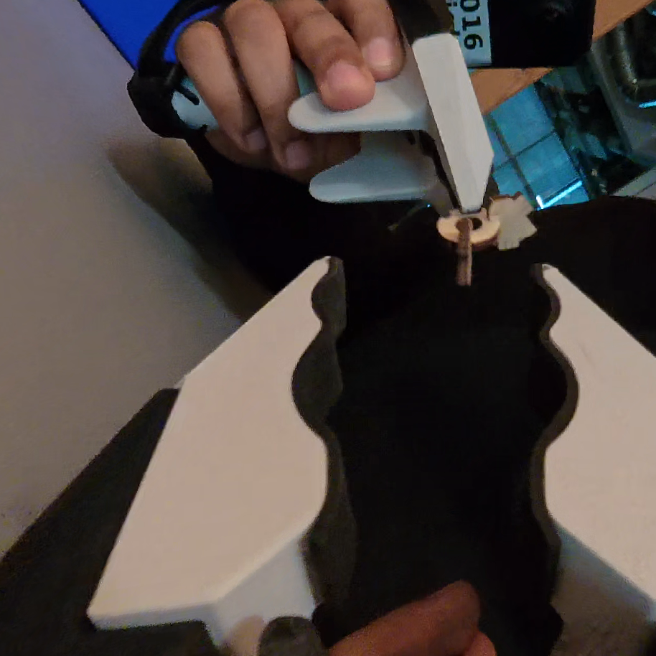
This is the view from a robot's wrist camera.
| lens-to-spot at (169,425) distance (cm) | 9 |
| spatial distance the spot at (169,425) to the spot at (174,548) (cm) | 2 |
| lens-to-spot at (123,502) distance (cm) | 8 |
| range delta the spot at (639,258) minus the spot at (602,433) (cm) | 21 |
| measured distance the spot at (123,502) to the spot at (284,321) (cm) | 4 |
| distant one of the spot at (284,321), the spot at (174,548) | spot at (284,321) |
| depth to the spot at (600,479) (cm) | 7 |
